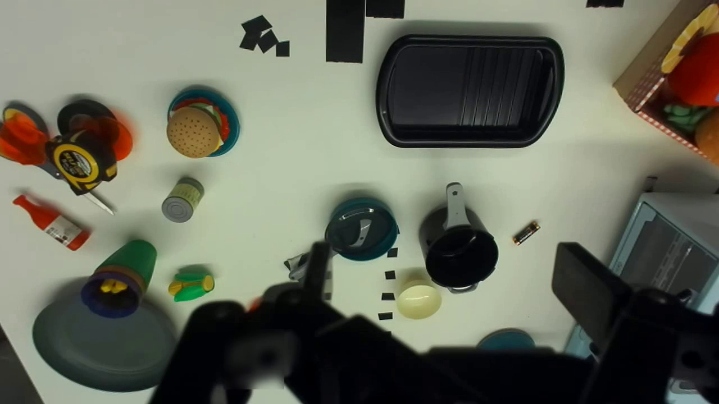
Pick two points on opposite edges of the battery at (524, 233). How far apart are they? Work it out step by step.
Real size ≈ 5.0 cm
Edge pixels: (514, 242), (538, 223)
Size in the image = √((538 − 514)² + (242 − 223)²) = 31 px
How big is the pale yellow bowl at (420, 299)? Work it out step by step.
Real size ≈ 8.0 cm
Edge pixels: (397, 299), (441, 299)
Size in the image = 441 − 397 = 44 px
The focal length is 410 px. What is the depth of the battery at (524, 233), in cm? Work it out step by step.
Distance from the camera = focal length × real size ÷ size in the image = 410 × 5.0 ÷ 31 = 66.1 cm
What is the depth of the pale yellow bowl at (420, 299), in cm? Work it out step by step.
Distance from the camera = focal length × real size ÷ size in the image = 410 × 8.0 ÷ 44 = 74.5 cm
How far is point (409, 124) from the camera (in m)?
0.61
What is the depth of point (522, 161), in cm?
64.9
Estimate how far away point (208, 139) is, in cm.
54.5
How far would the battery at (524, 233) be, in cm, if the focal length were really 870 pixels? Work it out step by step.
Distance from the camera = focal length × real size ÷ size in the image = 870 × 5.0 ÷ 31 = 140.3 cm
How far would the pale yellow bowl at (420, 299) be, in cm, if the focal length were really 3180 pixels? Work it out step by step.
Distance from the camera = focal length × real size ÷ size in the image = 3180 × 8.0 ÷ 44 = 578.2 cm
